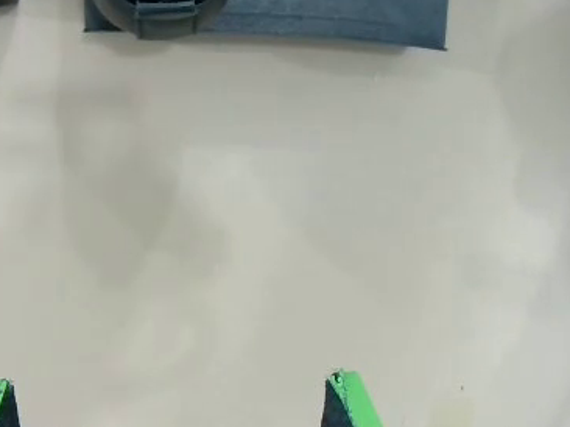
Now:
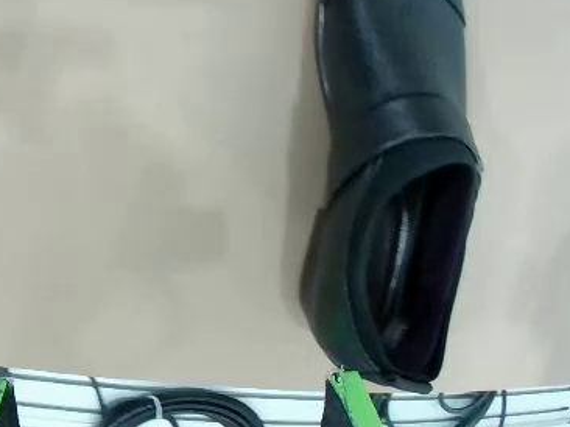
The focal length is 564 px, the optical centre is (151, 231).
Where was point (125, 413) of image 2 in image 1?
out of view
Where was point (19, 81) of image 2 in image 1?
[174, 220]
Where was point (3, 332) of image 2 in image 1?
[161, 418]
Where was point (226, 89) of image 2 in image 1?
[337, 218]
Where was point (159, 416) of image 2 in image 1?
out of view
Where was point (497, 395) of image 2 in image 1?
out of view
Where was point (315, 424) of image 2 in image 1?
out of view
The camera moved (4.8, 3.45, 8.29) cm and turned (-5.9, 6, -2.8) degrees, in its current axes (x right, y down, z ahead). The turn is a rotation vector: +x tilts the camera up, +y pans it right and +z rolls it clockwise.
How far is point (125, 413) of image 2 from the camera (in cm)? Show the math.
Same point in image 1: out of view, so can't triangulate
Depth: about 49.2 cm
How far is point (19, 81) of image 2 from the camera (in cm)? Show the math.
Same point in image 1: (174, 220)
Lens distortion: too large to triangulate
Depth: about 29.0 cm
